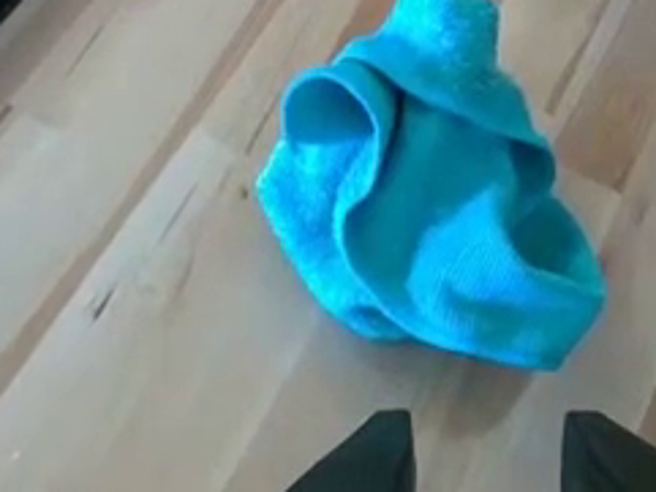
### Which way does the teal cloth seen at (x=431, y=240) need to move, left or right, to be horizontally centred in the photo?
left

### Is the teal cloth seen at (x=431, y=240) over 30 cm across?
No.

